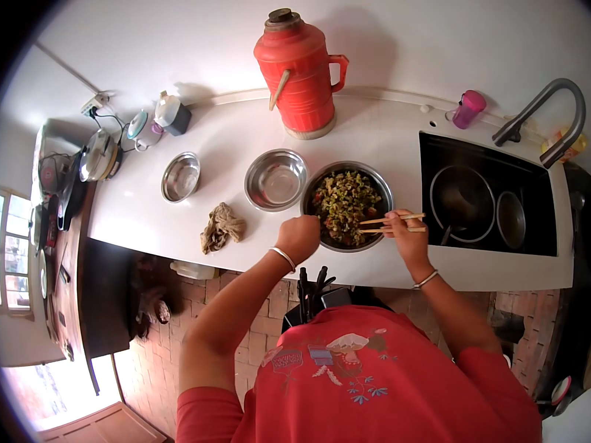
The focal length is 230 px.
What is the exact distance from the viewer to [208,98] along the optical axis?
725 mm

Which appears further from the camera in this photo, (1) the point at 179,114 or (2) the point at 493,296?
(2) the point at 493,296

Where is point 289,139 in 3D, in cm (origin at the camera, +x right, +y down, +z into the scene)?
(-2.2, -24.5, 64.6)

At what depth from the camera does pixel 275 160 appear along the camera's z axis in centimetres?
57.8

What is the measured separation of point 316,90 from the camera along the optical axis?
45.3 centimetres

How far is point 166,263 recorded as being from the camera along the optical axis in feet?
4.923

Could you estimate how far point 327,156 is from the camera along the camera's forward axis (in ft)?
1.985

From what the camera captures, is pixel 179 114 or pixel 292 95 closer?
pixel 292 95

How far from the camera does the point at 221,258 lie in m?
0.713

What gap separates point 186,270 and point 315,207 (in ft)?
3.168

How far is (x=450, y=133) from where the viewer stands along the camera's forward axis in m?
0.562

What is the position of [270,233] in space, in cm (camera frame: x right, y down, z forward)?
(-6.6, 3.0, 59.4)

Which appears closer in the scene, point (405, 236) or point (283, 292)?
point (405, 236)

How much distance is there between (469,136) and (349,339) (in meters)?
0.714

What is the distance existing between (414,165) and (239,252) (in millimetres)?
558

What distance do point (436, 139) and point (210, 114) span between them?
2.631 feet

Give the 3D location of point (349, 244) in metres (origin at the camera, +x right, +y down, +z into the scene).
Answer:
(0.127, 0.054, 0.526)

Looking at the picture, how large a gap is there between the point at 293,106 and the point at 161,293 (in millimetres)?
1610

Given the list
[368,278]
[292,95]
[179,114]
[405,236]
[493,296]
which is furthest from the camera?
[493,296]

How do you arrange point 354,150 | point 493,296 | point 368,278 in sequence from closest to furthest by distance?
1. point 368,278
2. point 354,150
3. point 493,296

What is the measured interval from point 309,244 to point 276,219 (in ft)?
0.674

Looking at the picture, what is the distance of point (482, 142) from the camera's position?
0.530 metres

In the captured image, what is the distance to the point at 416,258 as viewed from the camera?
0.364 meters
